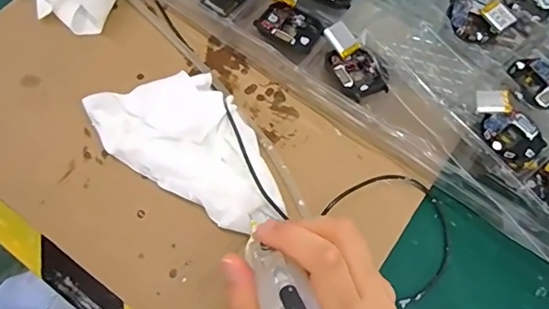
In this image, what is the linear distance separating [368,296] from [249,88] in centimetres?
20.7

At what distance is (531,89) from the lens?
1.168 feet

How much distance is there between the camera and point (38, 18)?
39.6cm

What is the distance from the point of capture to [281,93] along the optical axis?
0.388m

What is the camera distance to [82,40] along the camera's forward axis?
39.4 centimetres

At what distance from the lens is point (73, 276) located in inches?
12.95

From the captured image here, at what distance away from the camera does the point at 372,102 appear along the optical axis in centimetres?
36.9

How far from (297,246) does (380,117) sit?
16.2 cm

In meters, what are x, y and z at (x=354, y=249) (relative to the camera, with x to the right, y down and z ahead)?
(0.041, 0.048, 0.241)

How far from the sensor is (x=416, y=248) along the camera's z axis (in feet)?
1.137

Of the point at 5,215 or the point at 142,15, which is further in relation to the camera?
the point at 142,15

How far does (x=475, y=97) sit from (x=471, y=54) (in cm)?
3.9

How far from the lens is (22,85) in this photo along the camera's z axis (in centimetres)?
38.1

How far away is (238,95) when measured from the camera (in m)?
0.385

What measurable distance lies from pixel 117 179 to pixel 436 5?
28.2cm

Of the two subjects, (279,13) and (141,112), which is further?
(279,13)

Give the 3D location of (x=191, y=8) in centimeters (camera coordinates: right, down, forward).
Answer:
(-7.0, -12.4, 40.7)

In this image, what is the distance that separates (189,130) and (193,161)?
0.024 metres

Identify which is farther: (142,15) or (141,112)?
(142,15)

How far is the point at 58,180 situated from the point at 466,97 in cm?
30.8

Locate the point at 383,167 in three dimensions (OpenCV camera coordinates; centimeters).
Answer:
(8.4, 1.0, 36.8)
